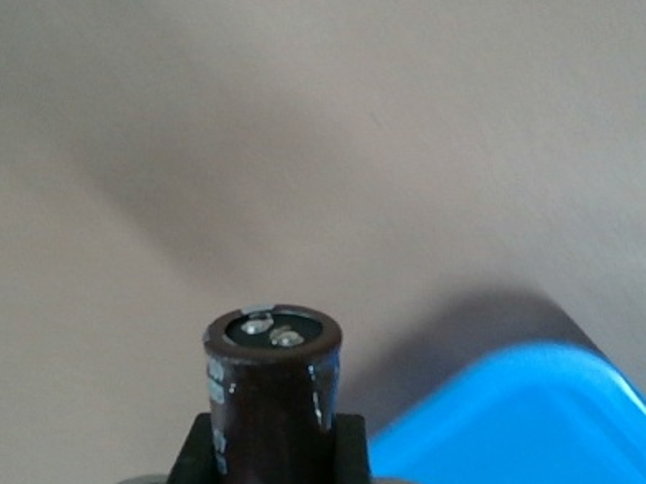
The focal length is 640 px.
The electrolytic capacitor @ 272,448 sits 0.133 meters from the camera.
From where the picture was taken, the point at 582,140 is about 0.227 meters away.
The distance between the lens and the point at 327,172 is 0.240 meters.
Between the point at 580,89 and the point at 547,468, the nearer to the camera turns out to be the point at 580,89.
The electrolytic capacitor @ 272,448 lies at a distance from the point at 327,172 of about 0.128 meters.
The 3D distance between the point at 280,175 and the point at 580,89 comes to 0.111 meters.
